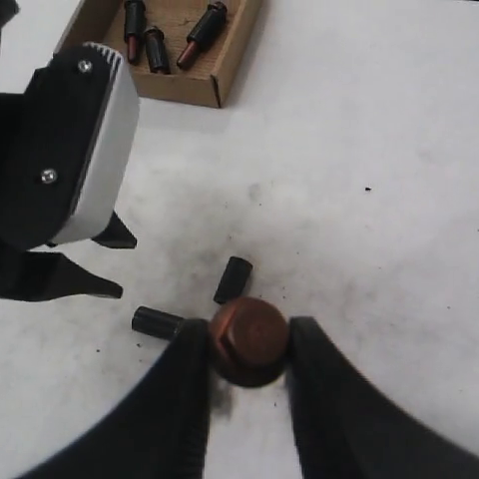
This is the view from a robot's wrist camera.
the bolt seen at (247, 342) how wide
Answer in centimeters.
Roughly 1.7 cm

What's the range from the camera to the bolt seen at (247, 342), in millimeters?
Roughly 105 mm

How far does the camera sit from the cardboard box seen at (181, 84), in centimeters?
Roughly 40.7 cm

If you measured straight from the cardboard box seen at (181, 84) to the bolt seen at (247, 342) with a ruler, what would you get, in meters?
Roughly 0.336 m

